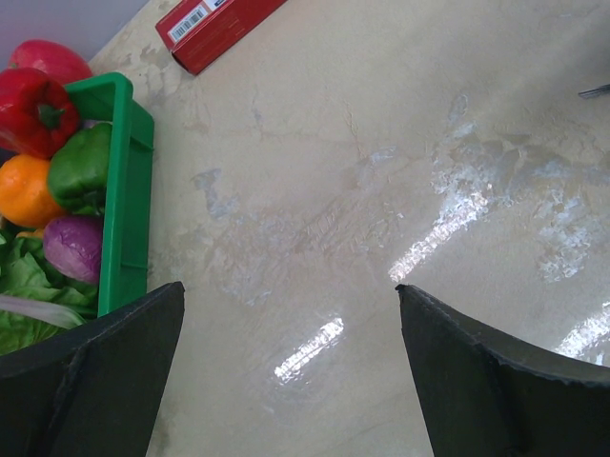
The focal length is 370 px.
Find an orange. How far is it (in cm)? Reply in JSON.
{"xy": [29, 205], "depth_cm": 35.5}
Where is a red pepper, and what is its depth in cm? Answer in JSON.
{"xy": [39, 116], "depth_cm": 33.3}
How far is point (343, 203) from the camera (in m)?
0.33
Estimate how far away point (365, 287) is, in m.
0.31
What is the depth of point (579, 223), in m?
0.28
